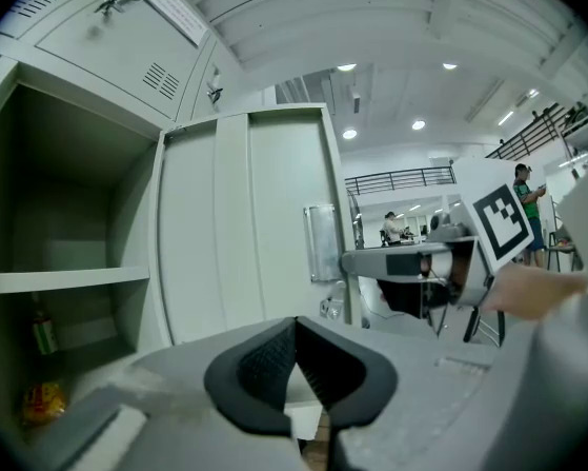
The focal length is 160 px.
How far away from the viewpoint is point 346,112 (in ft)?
13.540

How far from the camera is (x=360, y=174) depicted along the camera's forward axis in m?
5.700

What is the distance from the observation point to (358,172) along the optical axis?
5.726 metres

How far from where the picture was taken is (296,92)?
3253mm

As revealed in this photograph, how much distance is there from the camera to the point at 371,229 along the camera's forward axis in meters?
5.760

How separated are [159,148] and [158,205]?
9.2 cm

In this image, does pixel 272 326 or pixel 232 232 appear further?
pixel 232 232

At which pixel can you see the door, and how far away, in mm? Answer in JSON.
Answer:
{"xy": [244, 224], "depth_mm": 171}

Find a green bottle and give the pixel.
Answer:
[44,334]

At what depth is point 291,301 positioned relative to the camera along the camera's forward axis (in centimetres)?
16.6

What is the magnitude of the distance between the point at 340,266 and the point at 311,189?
9.0cm

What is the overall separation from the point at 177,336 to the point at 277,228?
19.2 centimetres

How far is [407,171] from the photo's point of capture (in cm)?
508.1

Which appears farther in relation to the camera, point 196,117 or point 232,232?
point 196,117

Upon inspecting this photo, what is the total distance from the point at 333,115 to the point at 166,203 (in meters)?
5.746

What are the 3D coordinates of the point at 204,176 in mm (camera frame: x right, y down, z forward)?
(-116, -77, 183)

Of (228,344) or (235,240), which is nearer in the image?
(228,344)

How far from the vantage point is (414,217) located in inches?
214.43

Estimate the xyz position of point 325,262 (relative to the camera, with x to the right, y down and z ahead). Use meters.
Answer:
(0.033, 0.029, 0.165)
